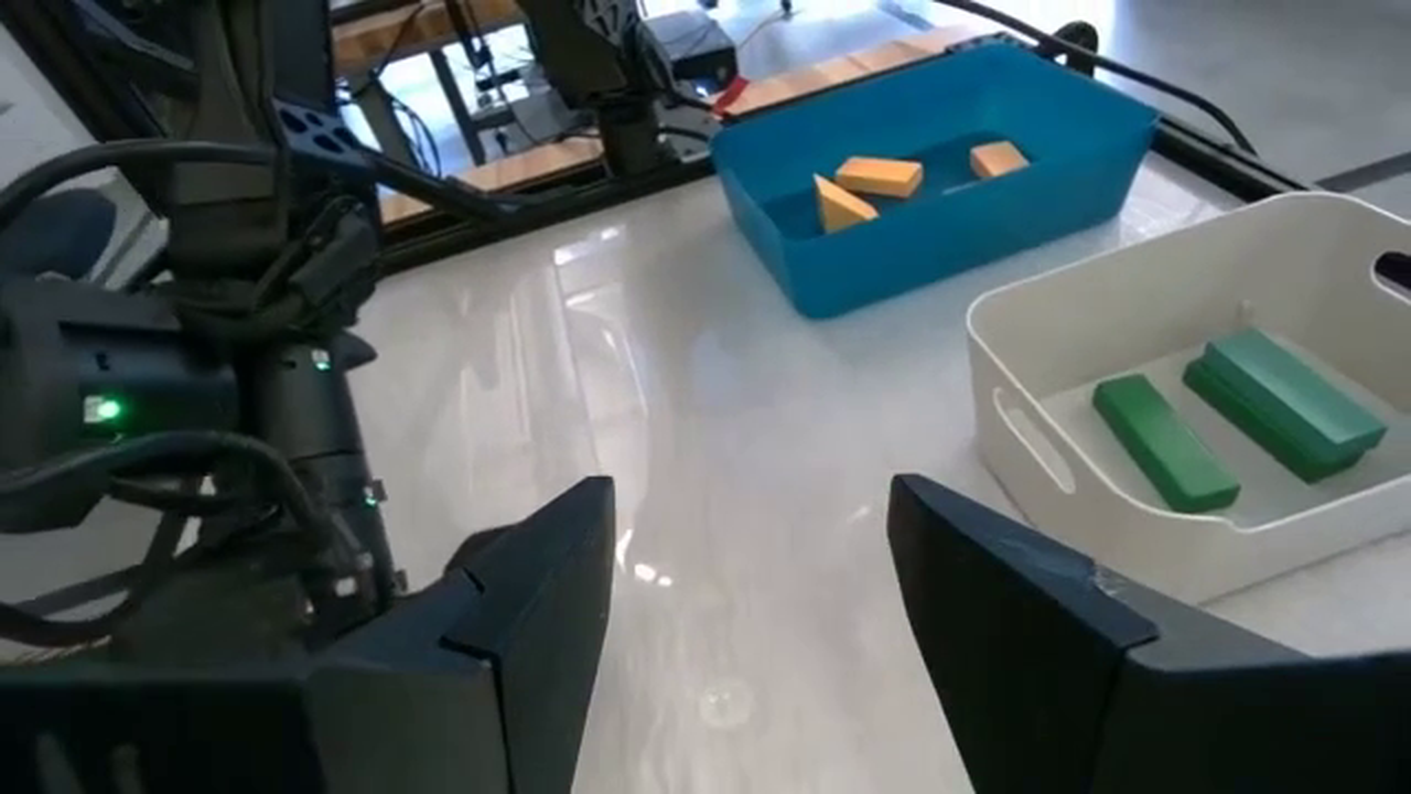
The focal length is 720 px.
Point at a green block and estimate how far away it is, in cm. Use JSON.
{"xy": [1187, 475], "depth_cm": 30.8}
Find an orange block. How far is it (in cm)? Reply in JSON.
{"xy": [869, 175], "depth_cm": 53.7}
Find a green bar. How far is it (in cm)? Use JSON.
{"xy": [1326, 422], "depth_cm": 30.3}
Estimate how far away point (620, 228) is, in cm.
59.6
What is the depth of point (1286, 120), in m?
1.907
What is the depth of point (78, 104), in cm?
49.4
